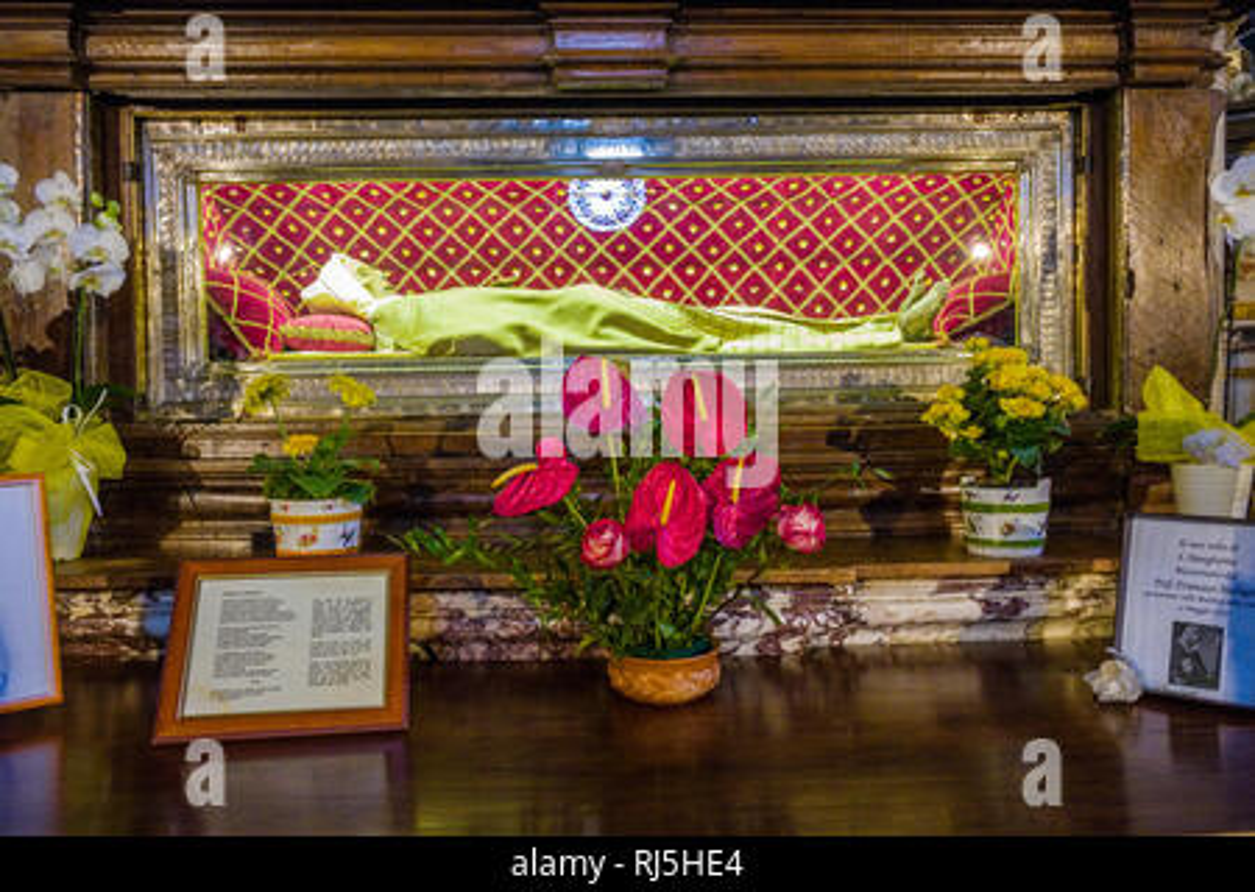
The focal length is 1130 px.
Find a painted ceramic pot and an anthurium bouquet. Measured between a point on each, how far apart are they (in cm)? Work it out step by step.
Painted ceramic pot: at (665, 678), depth: about 179.8 cm
Anthurium bouquet: at (642, 519), depth: about 168.1 cm
Offset in the image plane: about 26.3 cm
Depth offset = 179.8 - 168.1 = 11.7 cm
Straight-line distance = sqrt(offset in the image plane^2 + depth offset^2) = sqrt(26.3^2 + 11.7^2) = 28.8 cm
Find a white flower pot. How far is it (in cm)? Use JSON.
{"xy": [316, 528], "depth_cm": 201.4}
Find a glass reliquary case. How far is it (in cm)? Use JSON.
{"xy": [598, 246], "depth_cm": 273.0}
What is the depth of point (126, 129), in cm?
243.1
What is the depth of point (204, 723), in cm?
171.3
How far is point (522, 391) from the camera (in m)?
2.489
